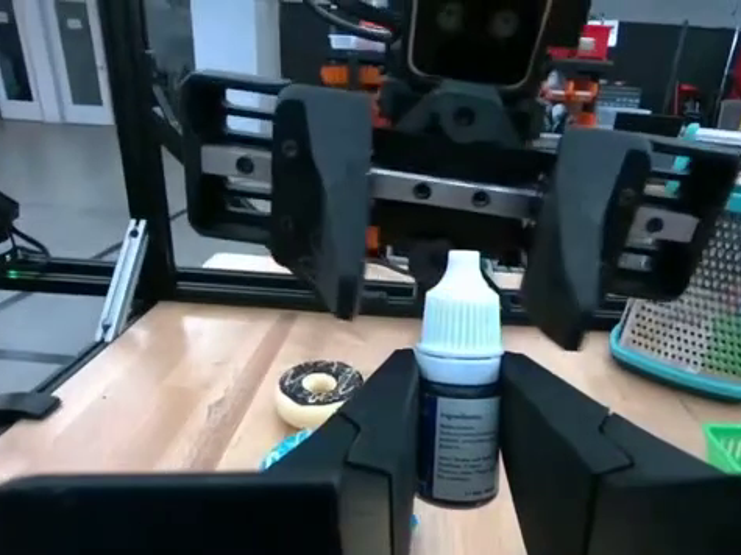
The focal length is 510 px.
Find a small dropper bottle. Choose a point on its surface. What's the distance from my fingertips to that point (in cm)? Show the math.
Where the fingertips would meet: at (454, 368), depth ≈ 10.9 cm
Small dropper bottle: at (460, 396), depth ≈ 9.5 cm
Ahead = object depth - fingertip depth = 9.5 - 10.9 = -1.4 cm
Right of the fingertips ≈ 0.0 cm
Down from the fingertips ≈ 0.3 cm
Distance = √(ahead² + right² + down²) = √((-1.4)² + 0.0² + 0.3²) = 1.4 cm
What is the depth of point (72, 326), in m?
2.31
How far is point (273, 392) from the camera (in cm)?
48.4
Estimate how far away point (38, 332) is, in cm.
223.2
